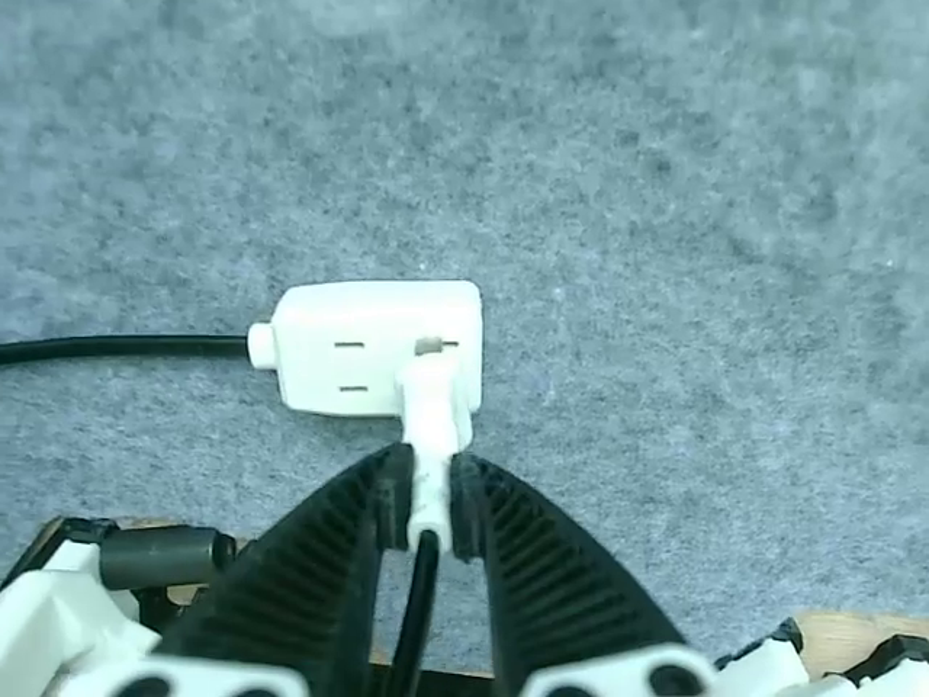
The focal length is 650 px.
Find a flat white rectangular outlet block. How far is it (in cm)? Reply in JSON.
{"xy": [370, 347], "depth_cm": 15.2}
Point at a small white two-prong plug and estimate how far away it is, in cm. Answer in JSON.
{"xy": [433, 414], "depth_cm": 13.8}
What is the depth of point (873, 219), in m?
0.159
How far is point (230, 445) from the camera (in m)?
0.183
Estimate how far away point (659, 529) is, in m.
0.204
